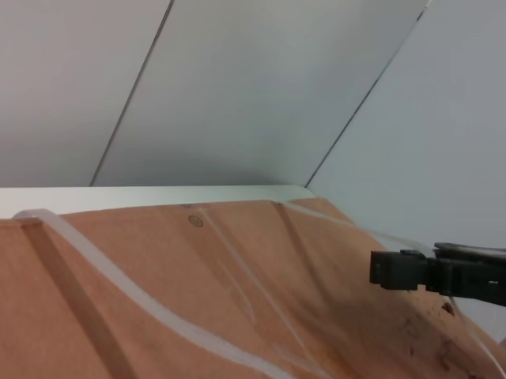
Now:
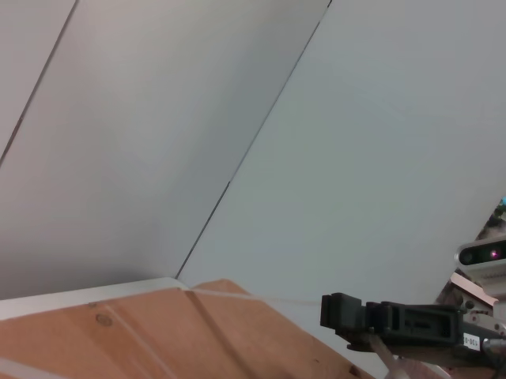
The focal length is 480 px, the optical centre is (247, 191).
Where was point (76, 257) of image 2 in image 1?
[214, 155]
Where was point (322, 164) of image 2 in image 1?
[489, 65]
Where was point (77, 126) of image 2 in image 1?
[222, 15]
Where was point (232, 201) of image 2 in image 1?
[374, 107]
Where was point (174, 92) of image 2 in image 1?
out of view
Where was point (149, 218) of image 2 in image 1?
[285, 120]
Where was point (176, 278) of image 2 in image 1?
[306, 186]
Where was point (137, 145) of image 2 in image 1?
[280, 39]
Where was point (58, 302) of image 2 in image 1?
[200, 194]
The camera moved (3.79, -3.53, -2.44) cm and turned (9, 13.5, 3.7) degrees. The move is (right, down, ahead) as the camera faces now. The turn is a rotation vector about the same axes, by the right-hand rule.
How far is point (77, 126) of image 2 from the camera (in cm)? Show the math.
Match in image 1: (222, 15)
Lens distortion: small
Without the rotation = (222, 15) rotated by (-9, -13.5, -3.7) degrees = (99, 97)
Shift in y = 97 - 126 = -29 px
Pixels from centre = 97 - 191 = -94 px
Depth = (focal length * move down - pixels from centre * move ahead) / shift = (480 * (-3.53) - (-94) * (-2.44)) / (-29) = (-1694.4 - 229.36) / (-29) = -1923.76 / (-29) = 66.3 cm
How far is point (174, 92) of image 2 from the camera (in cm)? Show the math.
Match in image 1: out of view, so can't triangulate
Depth: about 72.8 cm
